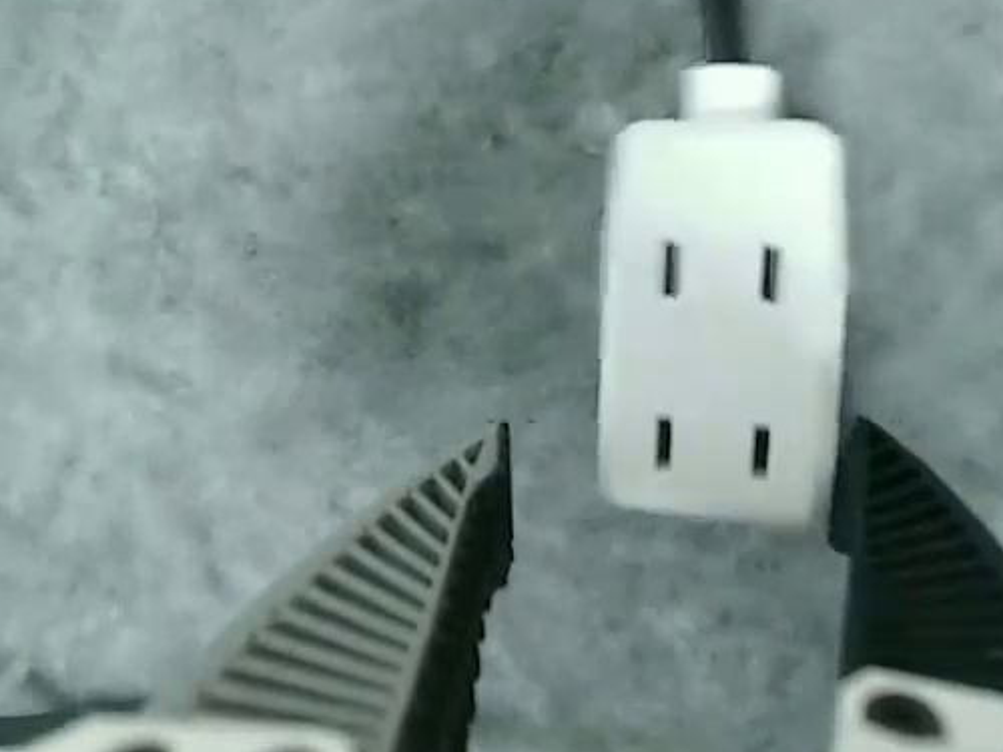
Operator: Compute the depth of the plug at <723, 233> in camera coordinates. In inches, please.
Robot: It's about 4.8 in away.
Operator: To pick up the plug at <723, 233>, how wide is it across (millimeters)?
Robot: 33 mm wide.
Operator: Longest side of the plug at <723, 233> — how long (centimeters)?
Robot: Approximately 6.2 cm.
